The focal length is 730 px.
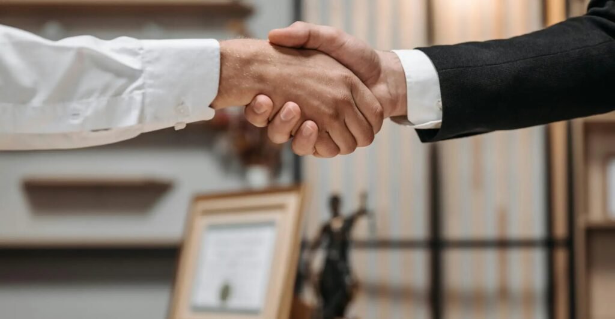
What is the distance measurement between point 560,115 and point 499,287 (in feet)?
5.68

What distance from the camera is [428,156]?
3.26 metres

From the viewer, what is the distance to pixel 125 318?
3301mm

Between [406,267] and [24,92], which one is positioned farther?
[406,267]

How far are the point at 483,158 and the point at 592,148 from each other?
48 cm

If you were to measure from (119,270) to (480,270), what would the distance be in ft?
5.34

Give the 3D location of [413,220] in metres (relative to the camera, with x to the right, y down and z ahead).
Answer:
(0.47, 0.27, 3.25)

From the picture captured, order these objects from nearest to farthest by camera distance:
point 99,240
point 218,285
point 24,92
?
1. point 24,92
2. point 218,285
3. point 99,240

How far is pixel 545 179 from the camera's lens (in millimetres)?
3279

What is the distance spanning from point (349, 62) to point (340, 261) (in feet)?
3.22

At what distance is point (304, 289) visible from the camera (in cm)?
320

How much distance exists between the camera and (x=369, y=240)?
3.22m

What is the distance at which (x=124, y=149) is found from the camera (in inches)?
132

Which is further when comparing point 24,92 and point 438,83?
point 438,83

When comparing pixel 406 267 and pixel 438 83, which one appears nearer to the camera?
pixel 438 83

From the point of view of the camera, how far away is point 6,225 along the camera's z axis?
3.28 m

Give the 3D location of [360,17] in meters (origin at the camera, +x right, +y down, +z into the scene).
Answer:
(0.24, -0.65, 3.31)

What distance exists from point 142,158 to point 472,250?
1.55m

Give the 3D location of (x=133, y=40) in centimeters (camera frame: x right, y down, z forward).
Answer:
(-36, -25, 150)

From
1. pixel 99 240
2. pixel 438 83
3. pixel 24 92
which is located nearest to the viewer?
pixel 24 92

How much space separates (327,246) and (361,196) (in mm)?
219

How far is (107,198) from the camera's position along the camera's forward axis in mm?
3312

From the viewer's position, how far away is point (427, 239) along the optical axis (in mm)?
3234
